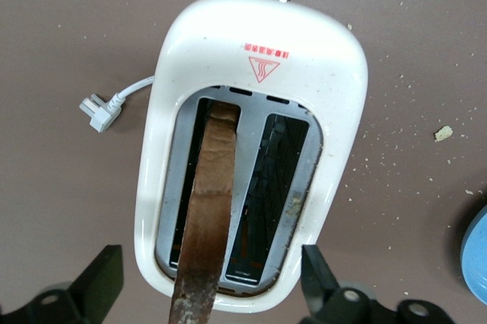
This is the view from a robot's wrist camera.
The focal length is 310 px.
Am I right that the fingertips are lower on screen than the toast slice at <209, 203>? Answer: Yes.
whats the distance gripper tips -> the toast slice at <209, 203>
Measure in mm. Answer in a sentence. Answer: Measured at the fingertips, my distance to the toast slice at <209, 203> is 40 mm.
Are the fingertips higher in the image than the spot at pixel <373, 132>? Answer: No.
